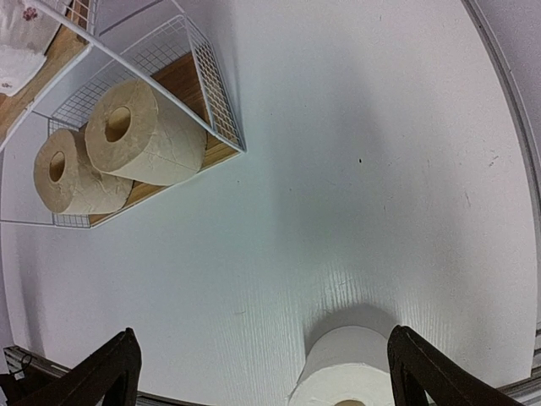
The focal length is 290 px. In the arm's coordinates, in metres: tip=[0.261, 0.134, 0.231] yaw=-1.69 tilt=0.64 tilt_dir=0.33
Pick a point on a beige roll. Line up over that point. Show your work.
Beige roll: at (70, 186)
Where the gripper would land: (326, 270)
Offset right in the picture ≈ -0.280 m
Offset up in the picture ≈ 0.097 m
Picture right, in the arm's axes = (cos(yaw), sin(yaw)) = (cos(-1.69), sin(-1.69)) = (-0.119, -0.993)
Picture up, in the arm's axes = (-sin(yaw), cos(yaw)) = (0.993, -0.119)
Move = offset right * picture right + offset up * picture up = -0.280 * (-0.119, -0.993) + 0.097 * (0.993, -0.119) = (0.130, 0.266) m
New position = tip + move = (0.261, 0.134) + (0.130, 0.266) = (0.391, 0.400) m
Length of the move = sqrt(0.130^2 + 0.266^2) = 0.296 m
Already lined up (within 0.02 m)? 0.296 >= 0.02, so no
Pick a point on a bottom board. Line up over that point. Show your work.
Bottom board: at (179, 78)
Where the gripper would land: (326, 270)
Offset right in the picture ≈ -0.198 m
Offset up in the picture ≈ 0.270 m
Picture right, in the arm's axes = (cos(yaw), sin(yaw)) = (cos(-1.69), sin(-1.69)) = (-0.119, -0.993)
Picture up, in the arm's axes = (-sin(yaw), cos(yaw)) = (0.993, -0.119)
Move = offset right * picture right + offset up * picture up = -0.198 * (-0.119, -0.993) + 0.270 * (0.993, -0.119) = (0.292, 0.164) m
New position = tip + move = (0.261, 0.134) + (0.292, 0.164) = (0.553, 0.298) m
Length of the move = sqrt(0.292^2 + 0.164^2) = 0.335 m
Already lined up (within 0.02 m)? 0.335 >= 0.02, so no
